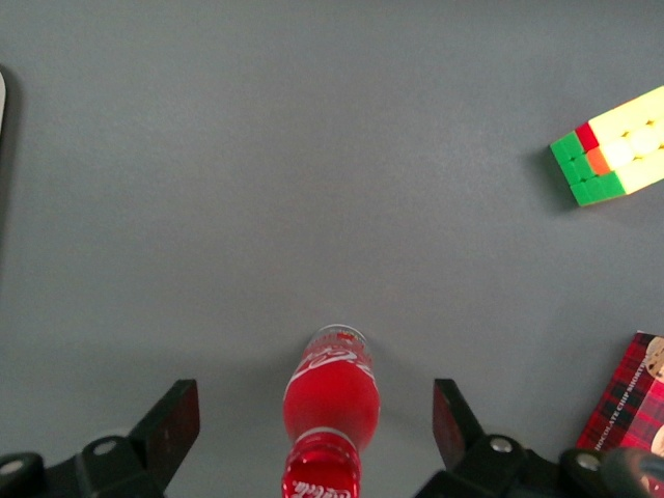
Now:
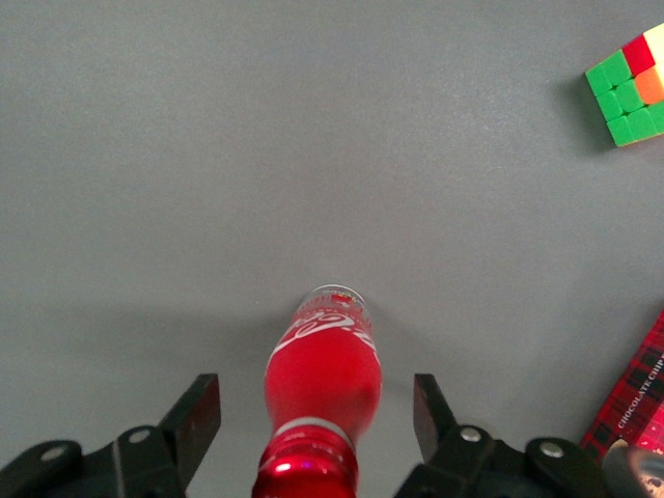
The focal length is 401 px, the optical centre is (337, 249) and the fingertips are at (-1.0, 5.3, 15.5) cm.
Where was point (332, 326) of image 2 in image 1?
[339, 359]
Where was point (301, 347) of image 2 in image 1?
[314, 375]
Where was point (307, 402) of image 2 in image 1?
[320, 416]
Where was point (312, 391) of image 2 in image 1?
[324, 408]
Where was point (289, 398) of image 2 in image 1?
[306, 415]
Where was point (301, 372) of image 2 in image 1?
[314, 395]
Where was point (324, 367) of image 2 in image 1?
[332, 392]
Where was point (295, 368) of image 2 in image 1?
[309, 392]
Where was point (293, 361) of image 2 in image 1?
[307, 386]
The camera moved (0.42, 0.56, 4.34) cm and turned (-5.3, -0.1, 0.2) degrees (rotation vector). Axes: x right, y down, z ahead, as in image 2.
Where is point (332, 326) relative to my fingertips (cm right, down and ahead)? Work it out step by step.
Same point in image 1: (339, 359)
Lens distortion: small
Corrected for the turn = (339, 359) rotated by (5.3, 0.1, -0.2) degrees = (340, 320)
Disparity in x = 340 − 332 = 8 px, too small to triangulate
Depth ≈ 18.0 cm
Right of the camera = (x − centre x) × depth ÷ focal length = (332 − 337) × 18.0 ÷ 401 = -0.2 cm
Down from the camera = (y − centre y) × depth ÷ focal length = (326 − 249) × 18.0 ÷ 401 = 3.5 cm
From the fingertips = (right, down, depth) − fingertips = (-0.2, 3.5, 18.0) − (-1.0, 5.3, 15.5) = (0.8, -1.8, 2.5) cm
If I closed now, would that point be between the fingertips? no
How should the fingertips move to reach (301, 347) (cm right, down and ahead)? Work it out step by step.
Same point in image 1: (314, 375)
Lens distortion: small
Corrected for the turn = (314, 375) rotated by (5.3, 0.1, -0.2) degrees = (316, 335)
Disparity in x = 316 − 301 = 15 px
Pixels from centre = 316 − 337 = -21 px
Depth = (focal length × move right − pixels from centre × move ahead) ÷ disparity = (401 × 0.42 − (-21) × 4.34) ÷ 15 = (168.42 − (-91.14)) ÷ 15 = 259.56 ÷ 15 = 17.3 cm
Right of the camera = (x − centre x) × depth ÷ focal length = (301 − 337) × 17.3 ÷ 401 = -1.6 cm
Down from the camera = (y − centre y) × depth ÷ focal length = (347 − 249) × 17.3 ÷ 401 = 4.2 cm
From the fingertips = (right, down, depth) − fingertips = (-1.6, 4.2, 17.3) − (-1.0, 5.3, 15.5) = (-0.6, -1.1, 1.8) cm
If I closed now, would that point be between the fingertips? no
